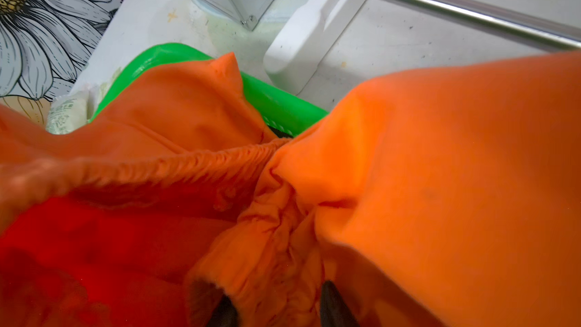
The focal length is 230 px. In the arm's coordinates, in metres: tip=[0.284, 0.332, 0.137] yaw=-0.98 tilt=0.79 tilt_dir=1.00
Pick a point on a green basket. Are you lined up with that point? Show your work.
Green basket: pixel (291, 115)
Spot straight below the gripper: (282, 292)
Error right in the image ~ -0.006 m (measured in the arm's xy plane; from this camera angle, the point appears right of the landing spot)
Error up in the image ~ 0.087 m
Image right, in the arm's axes = (cos(yaw), sin(yaw)) = (cos(-0.98), sin(-0.98)) = (0.557, -0.830)
Image up, in the arm's axes = (-sin(yaw), cos(yaw)) = (0.830, 0.557)
Move = error right * image right + error up * image up = -0.006 * (0.557, -0.830) + 0.087 * (0.830, 0.557) = (0.069, 0.053) m
Goal = tip + move = (0.284, 0.332) + (0.069, 0.053) = (0.353, 0.385) m
Length of the move = sqrt(0.069**2 + 0.053**2) = 0.087 m
Lined up (within 0.02 m)? 0.087 >= 0.02, so no
